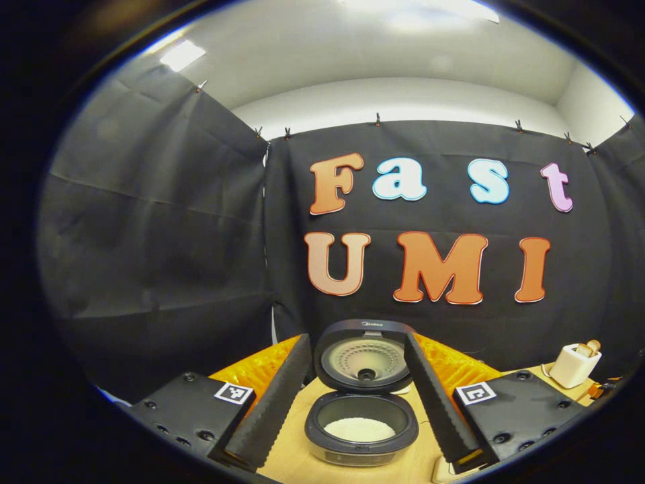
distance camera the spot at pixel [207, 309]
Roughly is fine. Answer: 70 cm
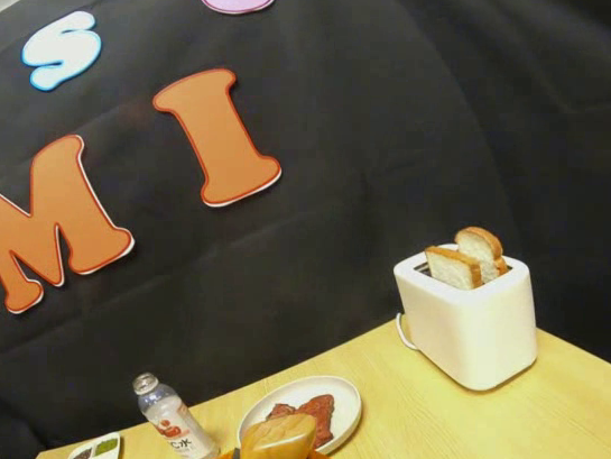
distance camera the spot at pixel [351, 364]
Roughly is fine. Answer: 59 cm
